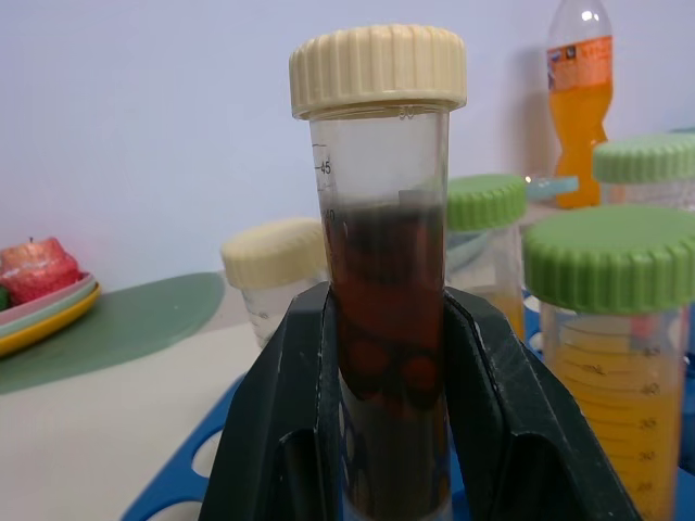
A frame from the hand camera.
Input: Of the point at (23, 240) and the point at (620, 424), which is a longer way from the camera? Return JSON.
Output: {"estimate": "point at (23, 240)"}
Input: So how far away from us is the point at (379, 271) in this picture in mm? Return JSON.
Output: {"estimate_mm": 79}
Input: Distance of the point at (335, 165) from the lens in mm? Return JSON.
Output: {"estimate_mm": 78}
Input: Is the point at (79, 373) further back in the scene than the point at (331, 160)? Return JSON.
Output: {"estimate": true}
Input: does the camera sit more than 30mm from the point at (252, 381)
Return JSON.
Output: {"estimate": true}
